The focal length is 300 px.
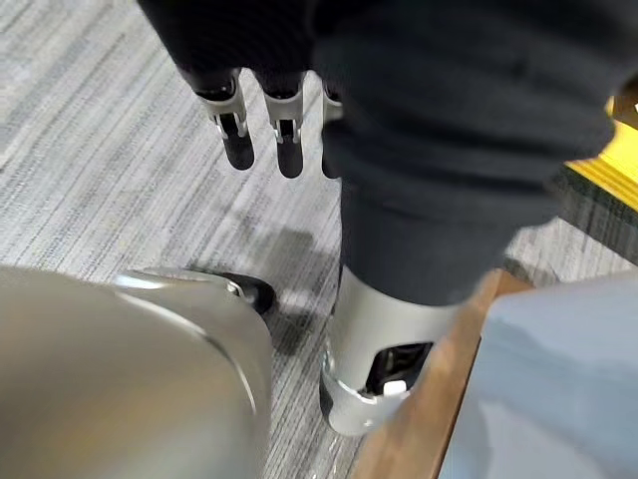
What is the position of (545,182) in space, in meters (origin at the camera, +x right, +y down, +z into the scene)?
(0.048, -0.014, 0.068)

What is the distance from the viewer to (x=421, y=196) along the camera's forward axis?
2.53 inches

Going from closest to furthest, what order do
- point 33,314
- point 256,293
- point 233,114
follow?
point 33,314, point 233,114, point 256,293

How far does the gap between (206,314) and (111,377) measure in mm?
73

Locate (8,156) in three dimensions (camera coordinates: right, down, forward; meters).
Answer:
(-0.530, -0.149, 0.492)

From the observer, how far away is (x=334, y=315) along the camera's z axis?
0.352 ft

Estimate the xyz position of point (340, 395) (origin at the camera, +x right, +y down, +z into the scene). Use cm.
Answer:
(0.5, 6.0, 12.2)

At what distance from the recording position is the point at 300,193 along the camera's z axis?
0.556 metres

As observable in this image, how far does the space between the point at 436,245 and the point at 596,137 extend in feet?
0.127

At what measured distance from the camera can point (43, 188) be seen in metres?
0.493

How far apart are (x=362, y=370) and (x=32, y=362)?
0.305 feet

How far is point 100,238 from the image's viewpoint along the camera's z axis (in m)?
0.493

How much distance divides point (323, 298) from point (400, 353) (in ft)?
1.423

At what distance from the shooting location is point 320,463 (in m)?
0.477

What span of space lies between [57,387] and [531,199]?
12.3 centimetres

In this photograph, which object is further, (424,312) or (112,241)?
(112,241)

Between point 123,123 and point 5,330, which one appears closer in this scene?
point 5,330

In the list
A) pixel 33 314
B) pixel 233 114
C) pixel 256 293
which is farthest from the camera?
pixel 256 293

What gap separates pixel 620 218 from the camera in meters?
0.655

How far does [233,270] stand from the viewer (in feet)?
1.678

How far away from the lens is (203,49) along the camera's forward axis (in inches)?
3.14

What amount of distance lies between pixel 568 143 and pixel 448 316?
0.050m
